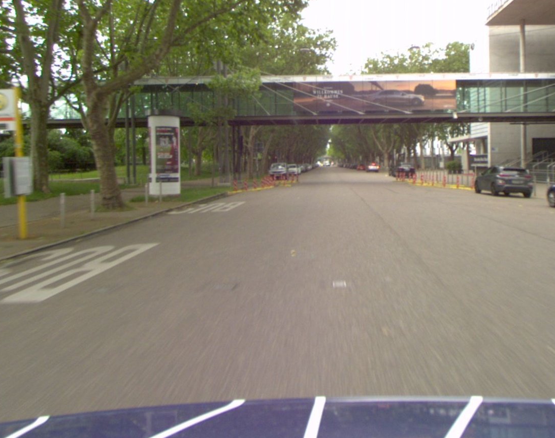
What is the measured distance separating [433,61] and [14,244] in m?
75.1

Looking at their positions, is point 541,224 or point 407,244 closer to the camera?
point 407,244

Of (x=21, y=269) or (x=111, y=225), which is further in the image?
(x=111, y=225)

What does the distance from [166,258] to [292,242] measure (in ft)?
8.23

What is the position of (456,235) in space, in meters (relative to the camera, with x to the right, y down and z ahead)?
(3.98, 0.35, 9.94)

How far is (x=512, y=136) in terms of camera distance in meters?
40.3

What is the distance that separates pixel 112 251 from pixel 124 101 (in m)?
23.5

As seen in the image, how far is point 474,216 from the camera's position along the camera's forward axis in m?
13.2

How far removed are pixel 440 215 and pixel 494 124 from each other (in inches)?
1268

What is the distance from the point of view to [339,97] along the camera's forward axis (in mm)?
34030

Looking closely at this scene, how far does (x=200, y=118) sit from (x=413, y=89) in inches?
606

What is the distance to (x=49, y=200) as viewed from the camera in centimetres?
2255

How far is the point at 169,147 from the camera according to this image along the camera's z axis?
834 inches

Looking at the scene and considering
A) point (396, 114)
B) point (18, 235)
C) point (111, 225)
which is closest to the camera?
point (18, 235)

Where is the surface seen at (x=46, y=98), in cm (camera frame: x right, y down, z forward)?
(-1136, -608, 2373)

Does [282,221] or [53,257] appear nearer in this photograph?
[53,257]

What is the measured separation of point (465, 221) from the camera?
12.0 m

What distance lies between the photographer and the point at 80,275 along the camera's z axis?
26.0 feet

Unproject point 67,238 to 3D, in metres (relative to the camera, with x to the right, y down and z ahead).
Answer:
(-5.07, 0.41, 12.02)

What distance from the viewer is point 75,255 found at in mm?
10004

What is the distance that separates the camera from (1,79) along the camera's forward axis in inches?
1099

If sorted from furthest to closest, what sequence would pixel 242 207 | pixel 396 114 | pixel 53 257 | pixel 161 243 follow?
1. pixel 396 114
2. pixel 242 207
3. pixel 161 243
4. pixel 53 257

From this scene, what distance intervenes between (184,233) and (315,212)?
4793mm
